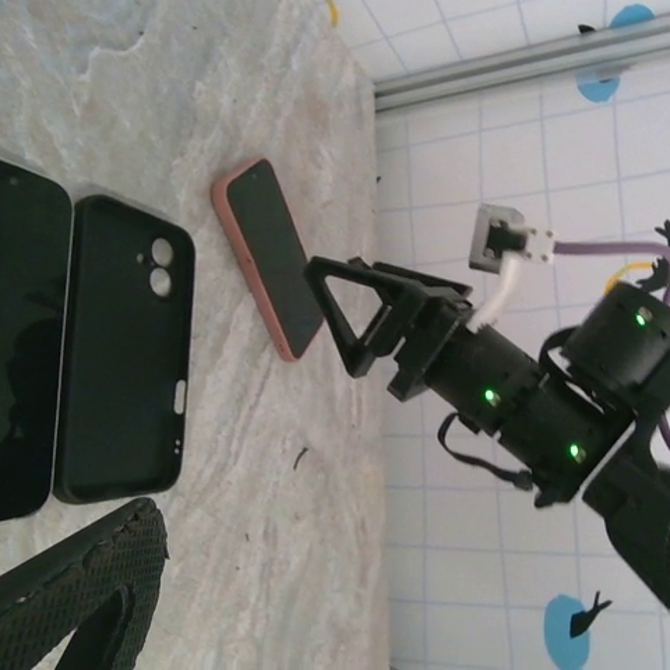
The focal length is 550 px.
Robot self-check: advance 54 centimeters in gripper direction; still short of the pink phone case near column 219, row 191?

No.

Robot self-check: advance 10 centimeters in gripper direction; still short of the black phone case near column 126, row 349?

Yes.

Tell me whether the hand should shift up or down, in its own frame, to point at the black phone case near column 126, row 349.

Move down.

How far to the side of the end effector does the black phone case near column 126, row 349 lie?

Approximately 0.149 meters to the left.

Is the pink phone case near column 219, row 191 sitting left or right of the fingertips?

The pink phone case near column 219, row 191? left.

